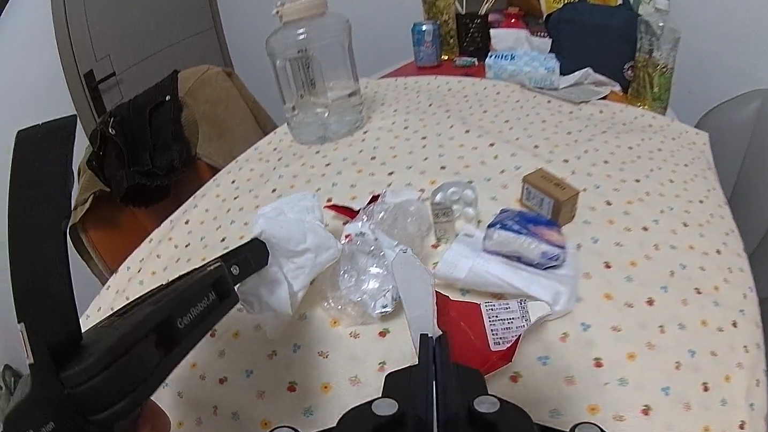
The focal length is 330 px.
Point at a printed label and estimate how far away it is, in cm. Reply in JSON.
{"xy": [507, 318], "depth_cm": 16.4}
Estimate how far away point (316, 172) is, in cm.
37.1
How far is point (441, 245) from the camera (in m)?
0.267
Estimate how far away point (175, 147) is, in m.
0.492
